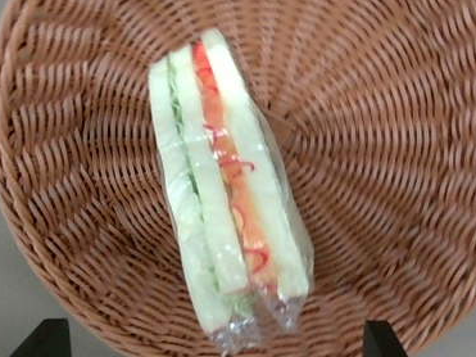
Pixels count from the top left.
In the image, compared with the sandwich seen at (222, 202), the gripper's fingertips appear lower.
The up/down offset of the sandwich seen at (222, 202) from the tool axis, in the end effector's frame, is 1.1 in up.
